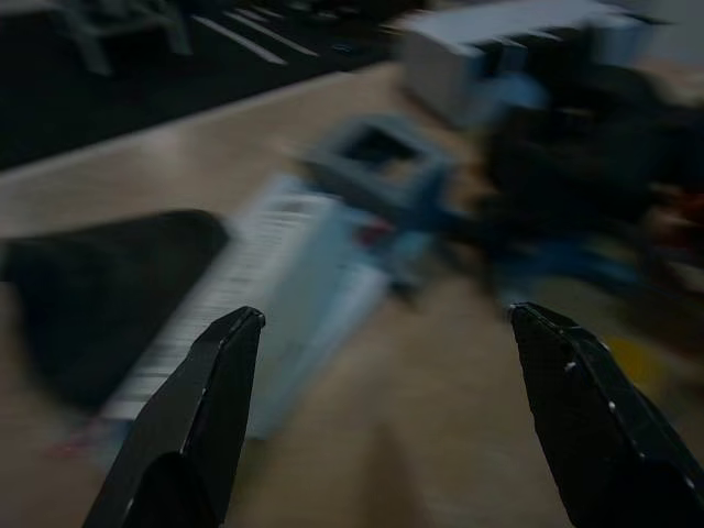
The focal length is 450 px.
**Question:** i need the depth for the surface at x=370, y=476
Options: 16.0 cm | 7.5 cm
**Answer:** 16.0 cm

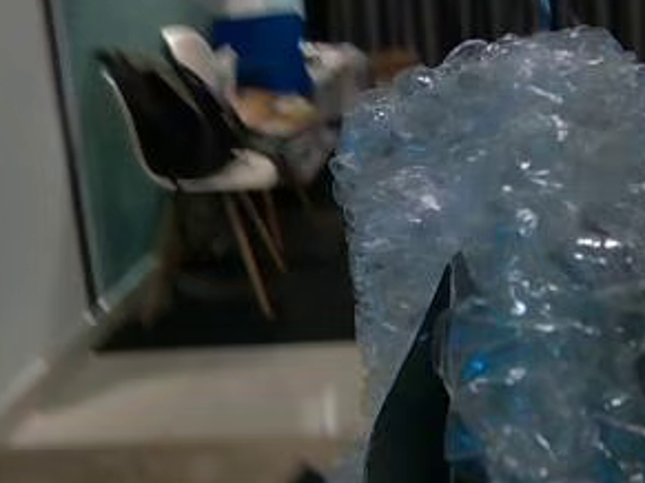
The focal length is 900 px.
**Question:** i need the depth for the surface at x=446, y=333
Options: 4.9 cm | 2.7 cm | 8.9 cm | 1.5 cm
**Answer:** 8.9 cm

